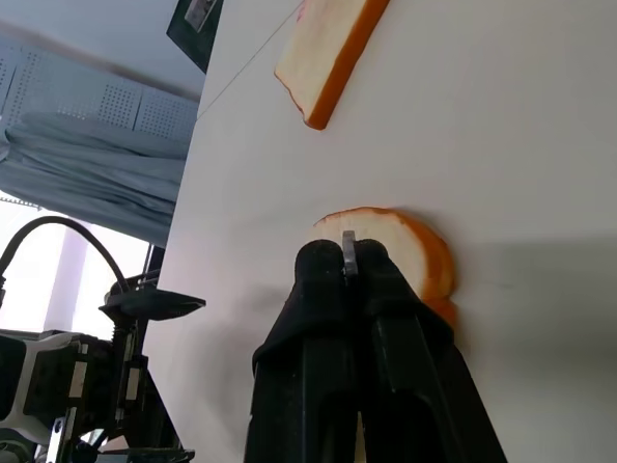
Q: What distance separates the surface at [577, 238] from the surface at [587, 195] in m? Answer in a sentence.
A: The surface at [577, 238] and the surface at [587, 195] sit about 0.012 m from each other.
Q: How far is the surface at [577, 238] from me, looking through this camera in m? Answer in a sentence.
A: Along the camera's viewing axis, the surface at [577, 238] is 0.107 m out.
Q: is the surface at [142, 112] behind the surface at [484, 236] depth-wise
True or false?
A: True.
Q: Does the surface at [587, 195] sit beyond the 0.06 m mark from the camera? True or false?
A: True.
Q: Please report the distance between the lens and the surface at [604, 166]. In m, please. Answer in a sentence.
A: Seen from the camera, the surface at [604, 166] lies at a depth of 0.106 m.
Q: The surface at [551, 357] and the surface at [40, 113]: which of them is farther from the lens? Answer in a sentence.
A: Checking the surface at [551, 357] against the surface at [40, 113], the farther from the camera turns out to be the surface at [40, 113].
